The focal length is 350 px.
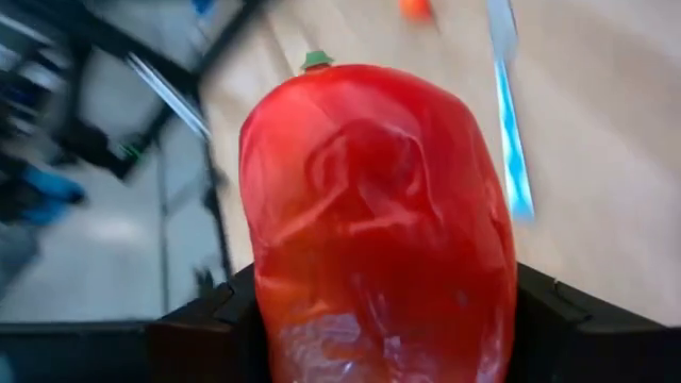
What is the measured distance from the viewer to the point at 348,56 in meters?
0.39

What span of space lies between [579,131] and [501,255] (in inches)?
8.15

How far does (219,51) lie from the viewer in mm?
592

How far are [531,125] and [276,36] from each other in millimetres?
392

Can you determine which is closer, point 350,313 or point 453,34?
point 350,313

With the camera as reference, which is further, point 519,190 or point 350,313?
point 519,190

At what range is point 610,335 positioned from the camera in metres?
0.05

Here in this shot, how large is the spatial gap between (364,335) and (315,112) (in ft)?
0.14

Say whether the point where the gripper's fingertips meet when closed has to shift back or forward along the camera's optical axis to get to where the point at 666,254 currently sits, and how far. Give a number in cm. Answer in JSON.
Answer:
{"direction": "forward", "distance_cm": 7.2}

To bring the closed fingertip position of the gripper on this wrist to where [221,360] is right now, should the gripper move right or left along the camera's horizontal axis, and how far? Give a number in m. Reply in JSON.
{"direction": "left", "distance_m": 0.029}

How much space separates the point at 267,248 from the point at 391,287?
0.081ft

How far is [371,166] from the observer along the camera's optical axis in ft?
0.21

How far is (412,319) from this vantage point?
63mm

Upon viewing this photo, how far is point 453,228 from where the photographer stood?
0.210 ft

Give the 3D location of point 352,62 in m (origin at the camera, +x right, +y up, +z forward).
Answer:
(0.011, 0.145, 0.380)

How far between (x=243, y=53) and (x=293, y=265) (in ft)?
1.85

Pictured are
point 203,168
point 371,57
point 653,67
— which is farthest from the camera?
point 203,168

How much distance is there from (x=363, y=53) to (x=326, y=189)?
13.58 inches

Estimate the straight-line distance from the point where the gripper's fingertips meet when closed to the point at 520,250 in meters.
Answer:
0.16

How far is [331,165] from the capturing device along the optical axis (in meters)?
0.07

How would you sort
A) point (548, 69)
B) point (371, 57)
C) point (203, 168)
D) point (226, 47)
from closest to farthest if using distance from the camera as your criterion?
point (548, 69)
point (371, 57)
point (203, 168)
point (226, 47)

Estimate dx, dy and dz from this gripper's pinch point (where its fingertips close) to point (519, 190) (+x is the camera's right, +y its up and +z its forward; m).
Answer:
(0.109, 0.020, 0.120)

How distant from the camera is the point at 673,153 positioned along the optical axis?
0.627 feet

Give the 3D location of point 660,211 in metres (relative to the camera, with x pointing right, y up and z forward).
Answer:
(0.177, -0.010, 0.188)

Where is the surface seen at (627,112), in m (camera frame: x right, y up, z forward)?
(0.177, 0.050, 0.210)

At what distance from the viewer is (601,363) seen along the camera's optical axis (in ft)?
0.17

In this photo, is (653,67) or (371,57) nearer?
(653,67)
